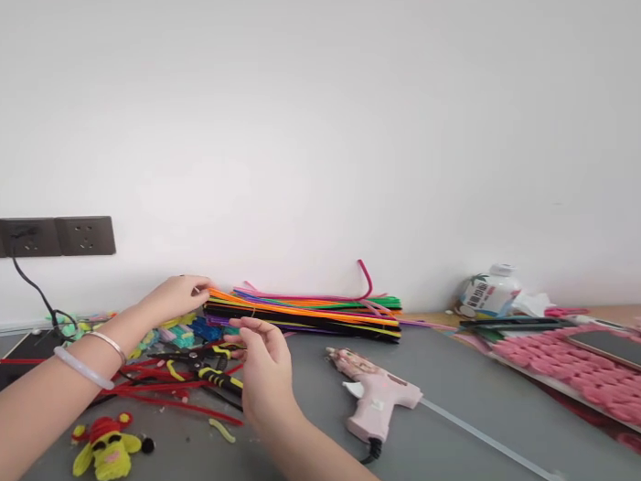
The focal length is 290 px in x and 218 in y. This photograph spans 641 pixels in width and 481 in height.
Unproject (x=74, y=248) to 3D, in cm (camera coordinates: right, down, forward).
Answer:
(-36.0, 1.6, 33.6)

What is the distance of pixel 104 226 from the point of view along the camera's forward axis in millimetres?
346

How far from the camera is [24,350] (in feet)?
0.951

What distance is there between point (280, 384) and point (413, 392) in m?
0.190

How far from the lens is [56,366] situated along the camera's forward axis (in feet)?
0.550

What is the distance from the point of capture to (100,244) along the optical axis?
1.155 feet

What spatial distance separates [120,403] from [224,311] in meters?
0.200

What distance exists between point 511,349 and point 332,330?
0.231 m

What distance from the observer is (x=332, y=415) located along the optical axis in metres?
0.360

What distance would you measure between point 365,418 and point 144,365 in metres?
0.263

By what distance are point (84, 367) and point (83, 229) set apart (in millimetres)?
266

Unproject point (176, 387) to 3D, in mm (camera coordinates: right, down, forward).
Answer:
(-164, 246, 314)

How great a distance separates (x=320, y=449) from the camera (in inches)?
9.66

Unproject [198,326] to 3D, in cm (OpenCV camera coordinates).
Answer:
(-17.6, 18.2, 41.7)

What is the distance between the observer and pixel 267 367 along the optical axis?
276mm

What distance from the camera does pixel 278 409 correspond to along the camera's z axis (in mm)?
251

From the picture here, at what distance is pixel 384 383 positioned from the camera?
403 millimetres
